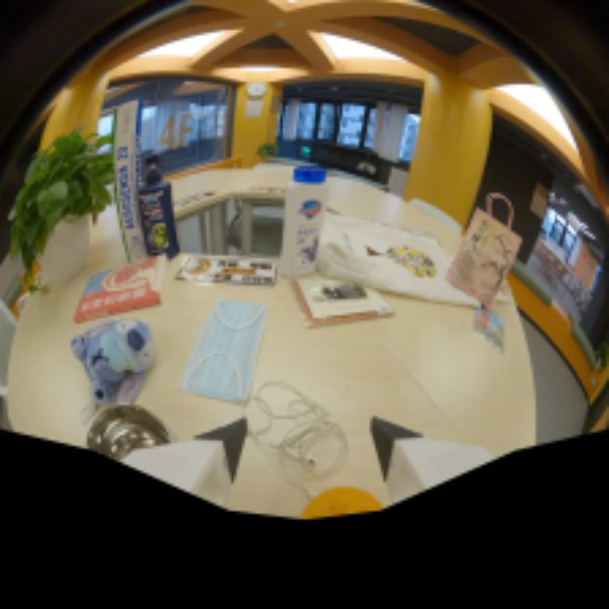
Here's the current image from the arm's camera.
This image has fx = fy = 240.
Question: What's the depth to the white wired headphones located at (297, 425) (mm)?
Answer: around 242 mm

Question: Please report the distance between the lens and the surface at (202, 384). I need it in mm.
Answer: around 261 mm

Question: The table located at (436, 373) is how far from the camera (mm)?
Answer: around 313 mm

Question: From the white wired headphones located at (297, 425), how far is the table located at (436, 373) (mm)?
Answer: around 222 mm

Question: What's the 3D distance the surface at (319, 314) to the surface at (411, 395) (mm)?
Answer: around 186 mm

